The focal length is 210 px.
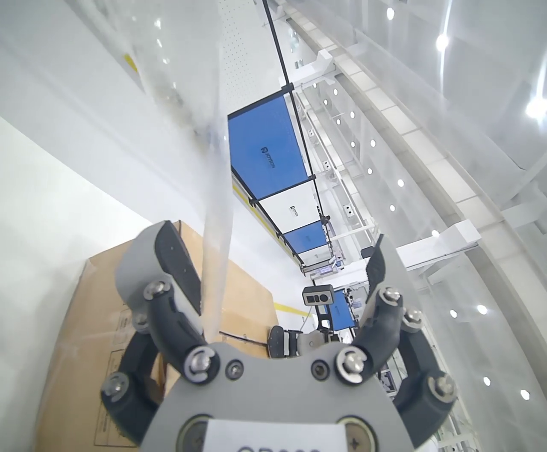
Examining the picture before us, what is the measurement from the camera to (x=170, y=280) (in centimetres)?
8.1

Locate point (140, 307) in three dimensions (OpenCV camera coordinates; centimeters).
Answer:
(-5.4, 3.3, 7.9)

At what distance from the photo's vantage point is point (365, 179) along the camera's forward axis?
22.101 ft

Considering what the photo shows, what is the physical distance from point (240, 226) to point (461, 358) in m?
6.04

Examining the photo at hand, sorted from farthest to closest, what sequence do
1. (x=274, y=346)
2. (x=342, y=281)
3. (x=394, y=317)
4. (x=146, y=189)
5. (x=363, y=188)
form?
(x=363, y=188), (x=342, y=281), (x=146, y=189), (x=274, y=346), (x=394, y=317)

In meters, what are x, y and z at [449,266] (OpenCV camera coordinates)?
(4.190, 0.977, 4.775)

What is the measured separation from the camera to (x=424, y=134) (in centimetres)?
486.6

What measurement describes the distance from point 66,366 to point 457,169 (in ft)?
19.90

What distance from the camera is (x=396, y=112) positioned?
5.08 m

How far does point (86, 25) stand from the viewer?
1194 millimetres

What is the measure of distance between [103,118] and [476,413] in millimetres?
7872

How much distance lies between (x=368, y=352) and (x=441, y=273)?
6.59 meters

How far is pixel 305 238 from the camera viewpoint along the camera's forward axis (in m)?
4.46

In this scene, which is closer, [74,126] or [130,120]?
[74,126]

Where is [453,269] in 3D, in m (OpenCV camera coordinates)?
(4.222, 1.048, 4.704)

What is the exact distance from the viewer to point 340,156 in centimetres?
697.4

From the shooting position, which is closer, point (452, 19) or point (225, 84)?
point (225, 84)

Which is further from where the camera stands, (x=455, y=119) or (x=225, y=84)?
(x=455, y=119)

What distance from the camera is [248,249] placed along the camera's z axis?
102.91 inches

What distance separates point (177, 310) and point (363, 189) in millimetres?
7267

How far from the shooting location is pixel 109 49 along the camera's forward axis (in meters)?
1.35

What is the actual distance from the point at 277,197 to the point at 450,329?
5457 mm

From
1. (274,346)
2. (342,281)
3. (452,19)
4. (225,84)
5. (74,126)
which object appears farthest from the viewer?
(342,281)
